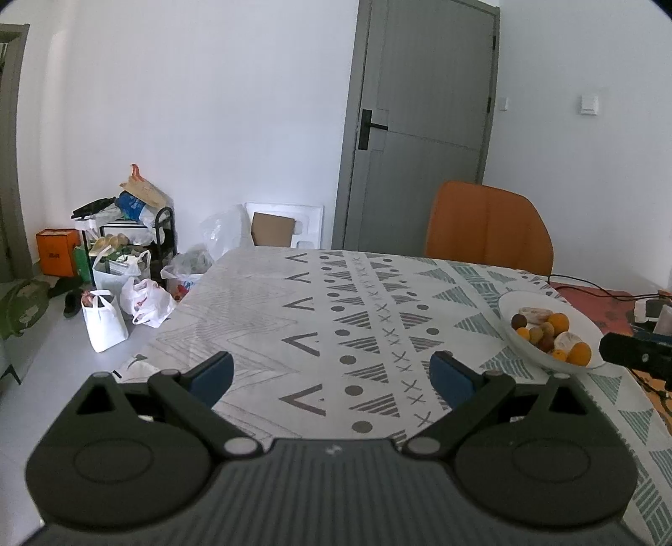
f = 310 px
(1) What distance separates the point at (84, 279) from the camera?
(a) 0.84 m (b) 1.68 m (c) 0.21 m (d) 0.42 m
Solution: b
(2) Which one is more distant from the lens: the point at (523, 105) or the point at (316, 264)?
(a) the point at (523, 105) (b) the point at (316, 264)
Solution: a
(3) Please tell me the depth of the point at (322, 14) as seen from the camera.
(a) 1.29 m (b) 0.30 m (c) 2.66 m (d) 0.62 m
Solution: a
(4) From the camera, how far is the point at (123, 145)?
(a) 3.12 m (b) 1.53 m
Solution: b
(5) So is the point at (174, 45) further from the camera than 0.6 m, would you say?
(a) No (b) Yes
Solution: b
